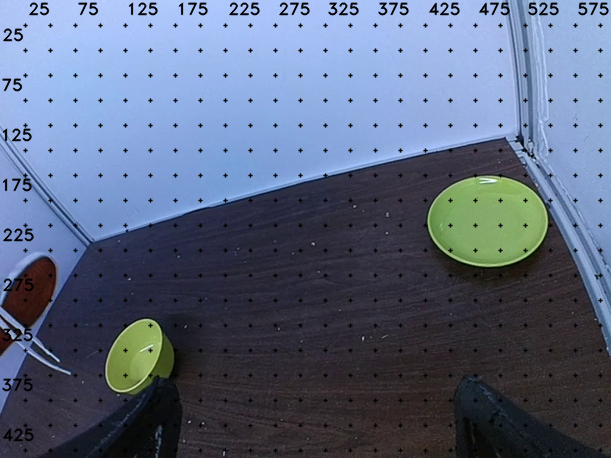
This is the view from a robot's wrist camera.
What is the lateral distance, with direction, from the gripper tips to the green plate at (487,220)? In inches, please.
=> right: 8.2 inches
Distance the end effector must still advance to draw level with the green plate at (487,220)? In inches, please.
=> about 10.2 inches
